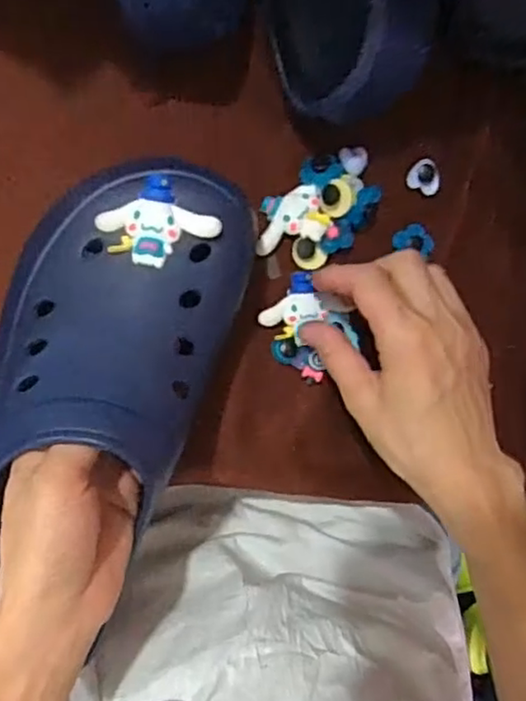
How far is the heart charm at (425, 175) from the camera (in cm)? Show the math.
Edge pixels: (427, 157), (427, 197)
Physical span ~ 2.4 cm
Span in pixels = 197 - 157 = 40 px
Focal length ~ 660 px
Distance = focal length * physical span / span in pixels = 660 * 2.4 / 40 = 39.6 cm
